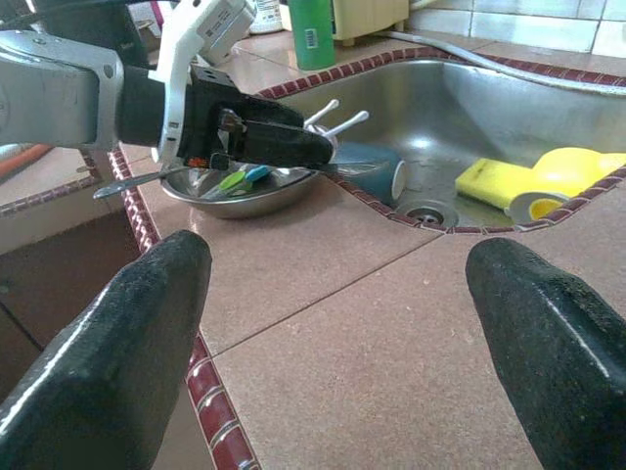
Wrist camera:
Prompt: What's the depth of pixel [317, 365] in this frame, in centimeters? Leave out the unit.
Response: 19.1

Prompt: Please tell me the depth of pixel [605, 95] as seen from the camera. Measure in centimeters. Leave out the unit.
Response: 41.3

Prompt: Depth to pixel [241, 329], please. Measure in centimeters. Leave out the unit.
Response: 21.7

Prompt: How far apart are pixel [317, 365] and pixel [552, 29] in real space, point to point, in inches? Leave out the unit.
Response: 22.4

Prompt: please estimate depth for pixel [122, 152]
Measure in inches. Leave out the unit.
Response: 17.7

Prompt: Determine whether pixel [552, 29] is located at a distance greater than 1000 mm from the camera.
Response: no

